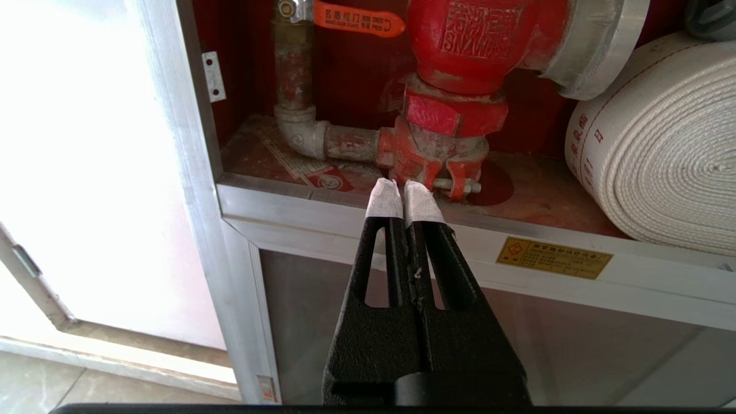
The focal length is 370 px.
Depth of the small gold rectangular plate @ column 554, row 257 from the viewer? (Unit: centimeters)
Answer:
~33.4 cm
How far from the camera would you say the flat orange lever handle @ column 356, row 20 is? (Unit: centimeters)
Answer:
~28.1 cm
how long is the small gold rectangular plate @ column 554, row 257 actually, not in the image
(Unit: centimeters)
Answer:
~9.3 cm
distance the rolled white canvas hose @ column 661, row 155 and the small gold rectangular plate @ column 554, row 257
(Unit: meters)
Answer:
~0.118 m
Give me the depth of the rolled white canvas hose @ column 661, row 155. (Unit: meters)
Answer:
~0.299 m
